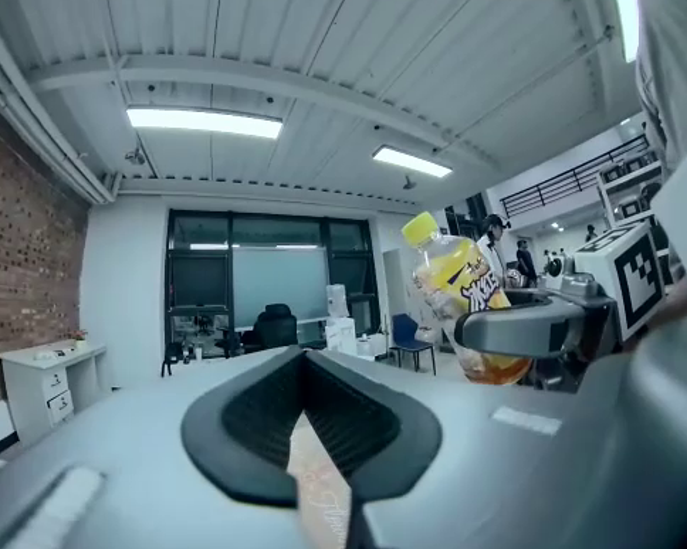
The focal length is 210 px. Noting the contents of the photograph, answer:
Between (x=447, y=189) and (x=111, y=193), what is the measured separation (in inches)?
222.44

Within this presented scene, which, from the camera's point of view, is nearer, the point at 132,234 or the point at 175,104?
the point at 175,104

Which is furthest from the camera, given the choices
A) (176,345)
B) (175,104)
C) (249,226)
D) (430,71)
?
(249,226)

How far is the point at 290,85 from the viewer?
115.2 cm

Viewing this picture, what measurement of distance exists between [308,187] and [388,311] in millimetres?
2630

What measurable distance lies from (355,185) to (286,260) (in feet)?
5.69

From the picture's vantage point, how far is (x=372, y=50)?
1.11 m

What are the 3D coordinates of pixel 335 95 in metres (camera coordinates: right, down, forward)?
(0.000, -1.412, 1.361)

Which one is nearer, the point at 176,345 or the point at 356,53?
the point at 356,53

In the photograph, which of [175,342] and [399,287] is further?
[399,287]

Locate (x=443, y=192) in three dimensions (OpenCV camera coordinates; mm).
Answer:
(2101, -1611, 4115)

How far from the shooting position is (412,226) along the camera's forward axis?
0.18m

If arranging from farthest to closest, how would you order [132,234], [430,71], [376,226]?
[376,226], [132,234], [430,71]

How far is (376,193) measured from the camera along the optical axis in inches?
153.35

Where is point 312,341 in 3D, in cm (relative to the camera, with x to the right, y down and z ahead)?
(-49.3, 114.7, 360.0)

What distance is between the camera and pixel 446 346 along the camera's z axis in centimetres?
382.1

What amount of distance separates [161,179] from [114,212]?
32.61 inches

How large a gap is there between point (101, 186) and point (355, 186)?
3677 mm

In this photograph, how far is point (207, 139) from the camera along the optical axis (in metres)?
1.68

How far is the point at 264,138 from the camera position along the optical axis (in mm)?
1898

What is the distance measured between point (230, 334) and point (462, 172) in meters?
4.55

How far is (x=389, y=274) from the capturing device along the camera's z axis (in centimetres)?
396.1

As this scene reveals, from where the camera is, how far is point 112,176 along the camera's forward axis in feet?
5.29
